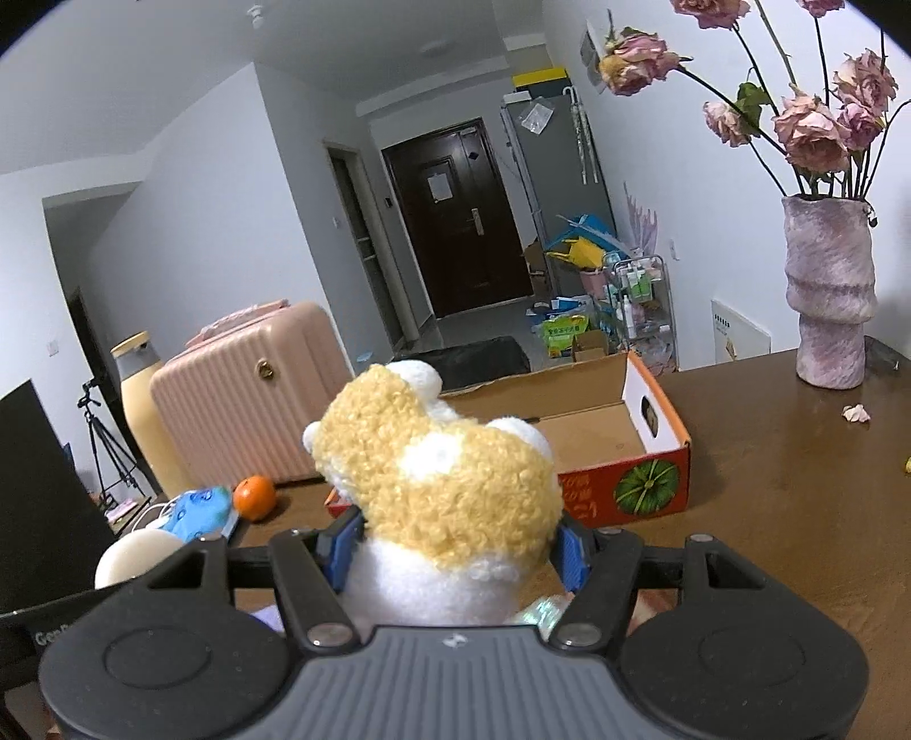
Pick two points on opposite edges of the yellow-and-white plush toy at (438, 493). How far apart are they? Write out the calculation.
True size ~ 5.6 cm
Opposite edges: (363, 512), (553, 466)
Size in the image = sqrt((553 - 363)**2 + (512 - 466)**2) = 195 px
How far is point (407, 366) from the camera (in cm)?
14.4
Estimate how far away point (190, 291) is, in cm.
278.0
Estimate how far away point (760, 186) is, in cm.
72.3
